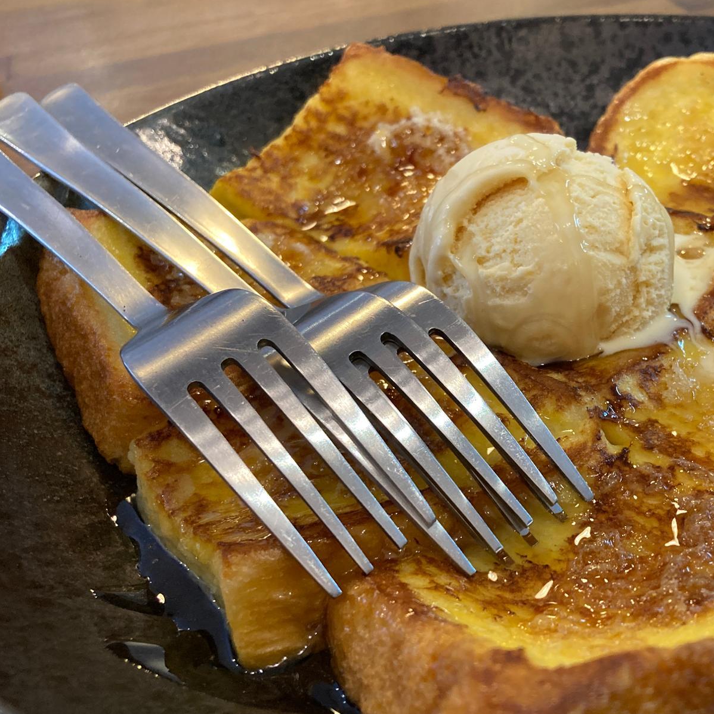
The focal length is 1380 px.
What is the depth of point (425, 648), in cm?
21.1
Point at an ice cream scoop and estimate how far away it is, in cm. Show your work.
Position in the image: (546, 248)
Opposite edges: (422, 217), (670, 279)
Apparent size = sqrt((670 - 422)**2 + (279 - 217)**2) = 256 px
Real size ~ 5.2 cm
Distance from the camera = focal length * real size / apparent size = 1380 * 5.2 / 256 = 28.0 cm
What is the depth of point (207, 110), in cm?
34.8
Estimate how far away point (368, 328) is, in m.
0.257
